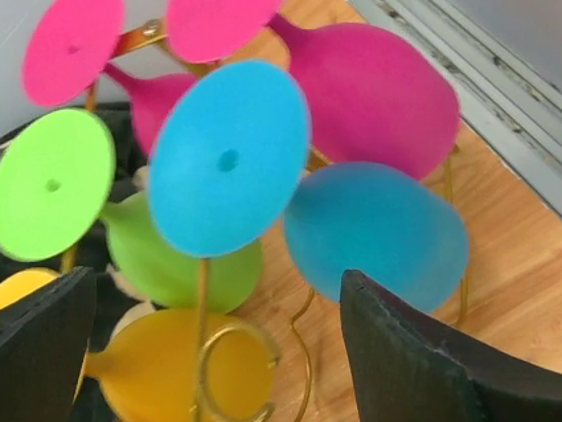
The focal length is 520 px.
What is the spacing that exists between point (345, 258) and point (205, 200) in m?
0.089

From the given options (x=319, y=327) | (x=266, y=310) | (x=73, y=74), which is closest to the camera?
(x=73, y=74)

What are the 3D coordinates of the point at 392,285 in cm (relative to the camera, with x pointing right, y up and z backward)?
(5.2, -3.5, -24.7)

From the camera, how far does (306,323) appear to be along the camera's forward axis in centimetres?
52.7

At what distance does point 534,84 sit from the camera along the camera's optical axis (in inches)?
20.56

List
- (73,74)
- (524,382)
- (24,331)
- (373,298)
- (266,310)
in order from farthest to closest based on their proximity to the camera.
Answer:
(266,310), (73,74), (373,298), (24,331), (524,382)

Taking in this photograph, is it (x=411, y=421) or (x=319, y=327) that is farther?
(x=319, y=327)

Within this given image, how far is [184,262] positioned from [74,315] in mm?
167

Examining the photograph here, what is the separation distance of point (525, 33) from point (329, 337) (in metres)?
0.330

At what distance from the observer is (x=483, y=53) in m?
0.556

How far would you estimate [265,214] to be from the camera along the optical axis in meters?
0.169

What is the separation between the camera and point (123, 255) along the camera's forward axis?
29.5 centimetres

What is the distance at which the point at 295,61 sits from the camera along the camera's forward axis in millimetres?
254

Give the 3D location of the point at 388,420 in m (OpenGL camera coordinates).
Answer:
(0.022, -0.043, -0.106)

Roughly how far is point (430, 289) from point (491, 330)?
0.684 feet

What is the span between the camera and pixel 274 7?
195mm

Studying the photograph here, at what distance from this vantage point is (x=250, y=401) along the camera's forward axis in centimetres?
31.4

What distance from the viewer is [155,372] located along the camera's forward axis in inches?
10.45

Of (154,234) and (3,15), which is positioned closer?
(154,234)

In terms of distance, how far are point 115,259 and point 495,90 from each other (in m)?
0.413

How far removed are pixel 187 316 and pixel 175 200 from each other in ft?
0.398

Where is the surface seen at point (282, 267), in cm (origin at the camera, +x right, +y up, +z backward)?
(0.1, -6.2, -56.1)

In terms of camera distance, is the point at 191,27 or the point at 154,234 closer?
the point at 191,27
